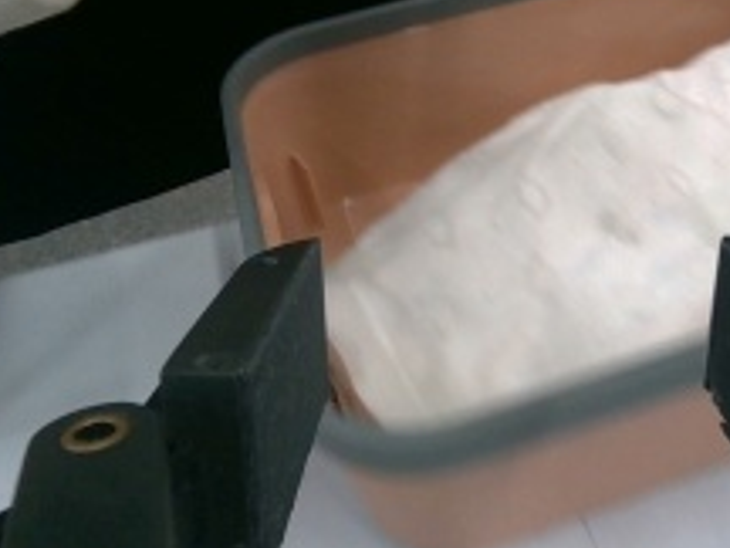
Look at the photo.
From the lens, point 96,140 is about 0.87 metres away.
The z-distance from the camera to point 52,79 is 0.80 metres.
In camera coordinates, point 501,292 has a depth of 0.27 metres.
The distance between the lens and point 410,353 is 0.26 metres.
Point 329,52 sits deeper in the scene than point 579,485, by 0.10 metres.
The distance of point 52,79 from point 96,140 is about 0.09 metres.
